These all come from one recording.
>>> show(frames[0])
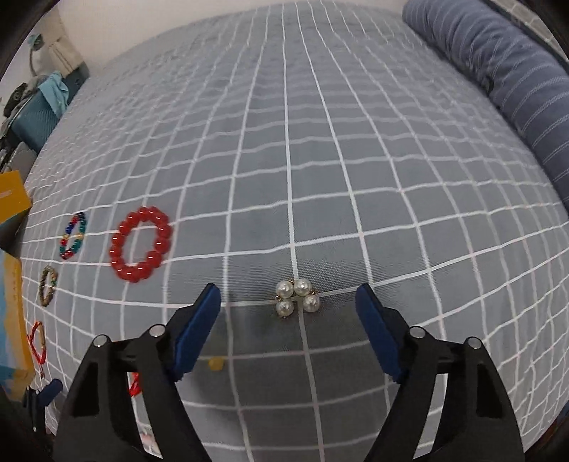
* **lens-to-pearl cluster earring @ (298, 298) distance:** 14 centimeters
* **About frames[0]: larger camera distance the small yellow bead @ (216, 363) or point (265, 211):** point (265, 211)
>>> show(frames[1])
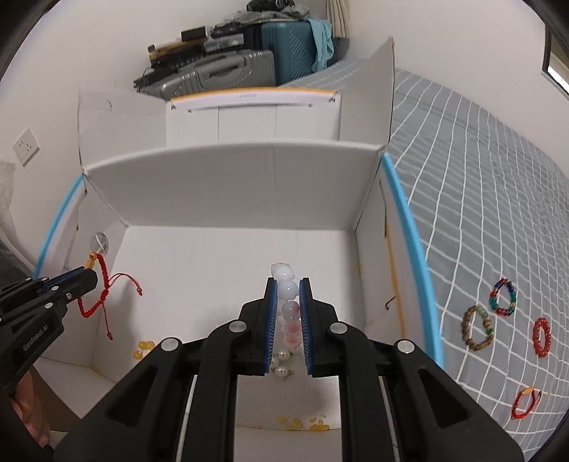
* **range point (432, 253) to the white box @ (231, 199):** 26 centimeters
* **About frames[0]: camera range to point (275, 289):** 14 centimeters
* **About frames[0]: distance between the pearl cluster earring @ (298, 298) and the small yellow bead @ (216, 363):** 7 centimeters
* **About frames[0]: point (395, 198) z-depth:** 17 centimeters
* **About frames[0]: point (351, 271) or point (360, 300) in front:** point (360, 300)
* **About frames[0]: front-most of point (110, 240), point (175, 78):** point (110, 240)
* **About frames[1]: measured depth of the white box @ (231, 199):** 22 centimeters
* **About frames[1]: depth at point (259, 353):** 6 centimeters
